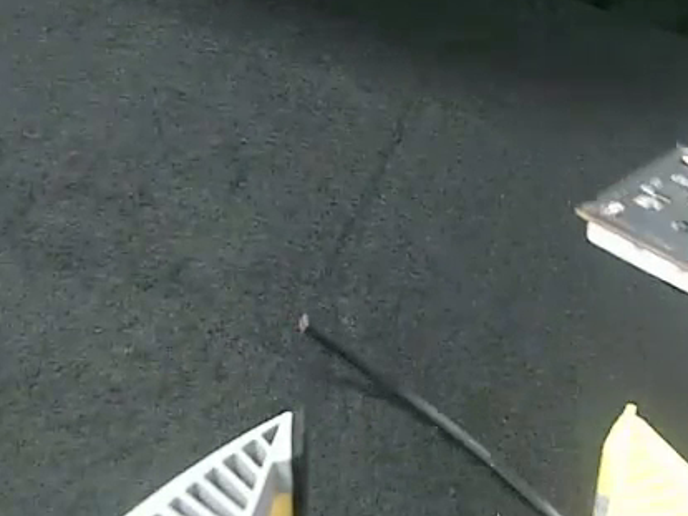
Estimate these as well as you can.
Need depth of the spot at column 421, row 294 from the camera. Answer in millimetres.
Looks like 282 mm.
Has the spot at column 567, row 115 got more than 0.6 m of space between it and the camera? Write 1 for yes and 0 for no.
0
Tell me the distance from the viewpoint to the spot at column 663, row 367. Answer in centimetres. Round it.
That's 28 cm.
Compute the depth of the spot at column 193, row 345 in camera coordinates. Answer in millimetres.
Its depth is about 256 mm.
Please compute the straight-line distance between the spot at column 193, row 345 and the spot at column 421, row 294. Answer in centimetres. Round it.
Estimated: 9 cm.
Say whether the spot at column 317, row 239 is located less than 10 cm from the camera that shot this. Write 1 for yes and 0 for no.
0
